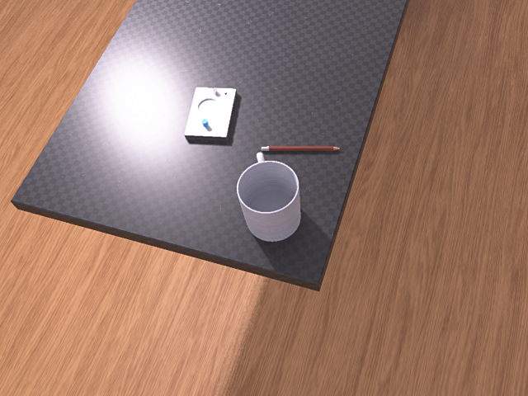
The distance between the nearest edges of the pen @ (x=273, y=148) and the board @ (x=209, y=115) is 6.3 cm.
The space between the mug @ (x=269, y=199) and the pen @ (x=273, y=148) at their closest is 5.6 cm.
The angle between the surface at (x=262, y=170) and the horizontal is 89°.
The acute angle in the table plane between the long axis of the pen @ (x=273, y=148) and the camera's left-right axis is 4°.
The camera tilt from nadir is 32°.
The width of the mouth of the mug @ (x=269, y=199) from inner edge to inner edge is 8.5 cm.
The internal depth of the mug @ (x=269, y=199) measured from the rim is 8.2 cm.
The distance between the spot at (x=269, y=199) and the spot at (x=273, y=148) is 9.8 cm.
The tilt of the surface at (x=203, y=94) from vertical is 89°.
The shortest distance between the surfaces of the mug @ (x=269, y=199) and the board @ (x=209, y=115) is 10.0 cm.
